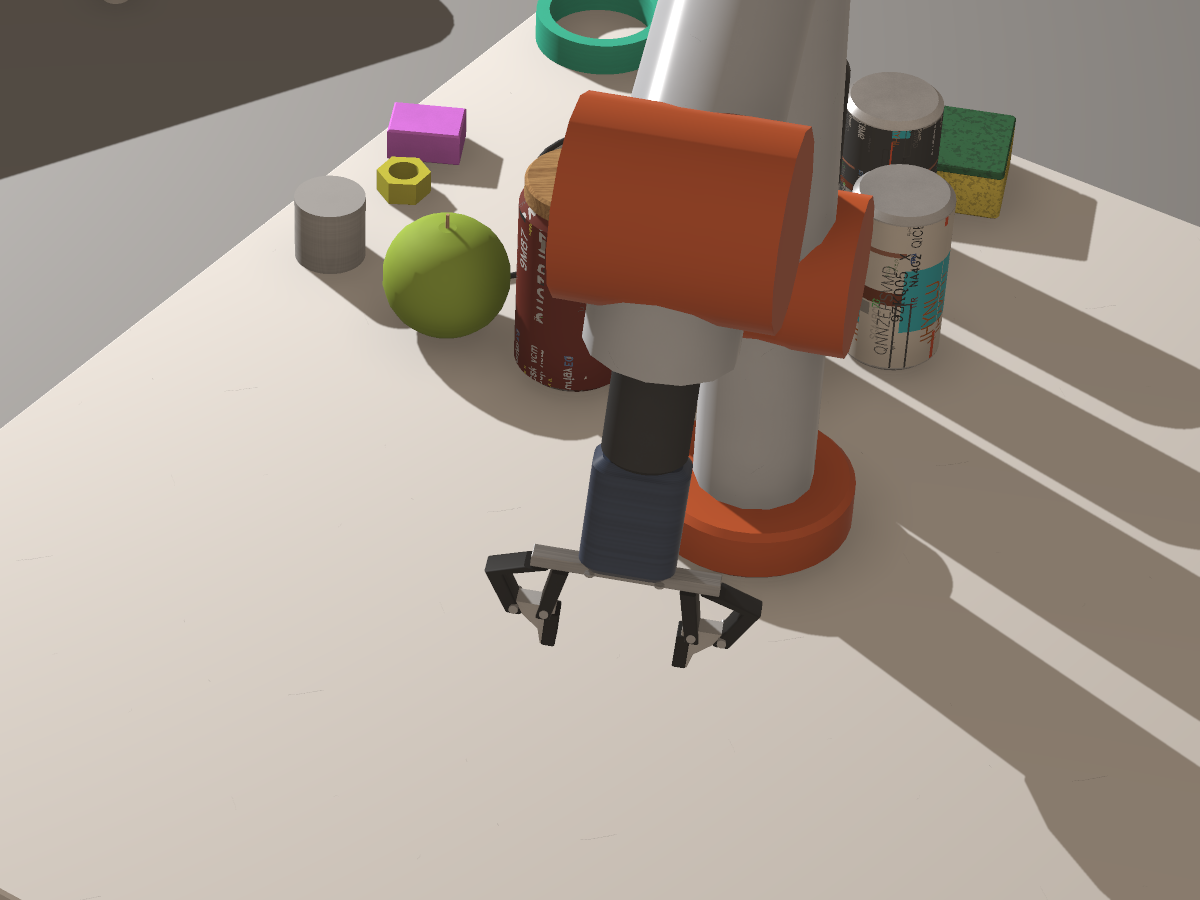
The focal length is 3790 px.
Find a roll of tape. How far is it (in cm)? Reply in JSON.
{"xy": [588, 48], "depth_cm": 269.8}
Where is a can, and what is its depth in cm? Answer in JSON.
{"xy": [904, 266], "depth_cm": 239.8}
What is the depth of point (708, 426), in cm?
226.8
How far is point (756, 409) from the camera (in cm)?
223.9
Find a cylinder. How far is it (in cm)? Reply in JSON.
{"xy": [330, 224], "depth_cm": 248.7}
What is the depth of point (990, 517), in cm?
234.5
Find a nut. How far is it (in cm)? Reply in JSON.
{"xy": [403, 180], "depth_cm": 257.0}
